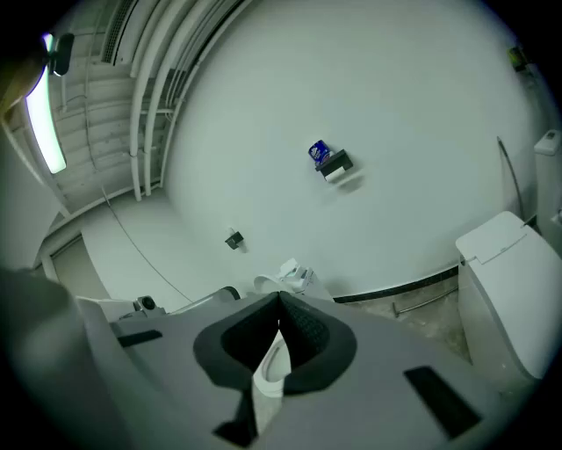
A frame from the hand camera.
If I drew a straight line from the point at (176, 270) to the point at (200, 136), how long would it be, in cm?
182.2
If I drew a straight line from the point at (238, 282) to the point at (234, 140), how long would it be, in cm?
186.9
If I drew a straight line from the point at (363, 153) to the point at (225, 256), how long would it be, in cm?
181.3
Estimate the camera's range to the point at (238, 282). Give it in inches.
75.2
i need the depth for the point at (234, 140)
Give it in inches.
34.4
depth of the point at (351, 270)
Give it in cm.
89.7
